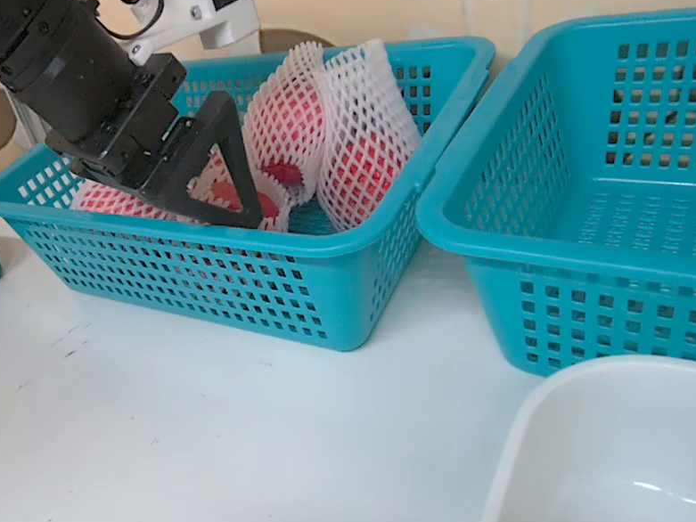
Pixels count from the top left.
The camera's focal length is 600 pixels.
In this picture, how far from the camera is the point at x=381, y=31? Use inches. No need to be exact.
It's roughly 21 in from the lens.
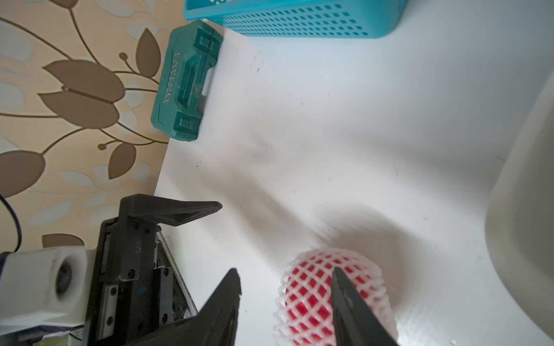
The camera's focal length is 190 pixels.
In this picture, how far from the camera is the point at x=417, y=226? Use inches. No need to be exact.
It's roughly 6 in from the lens.
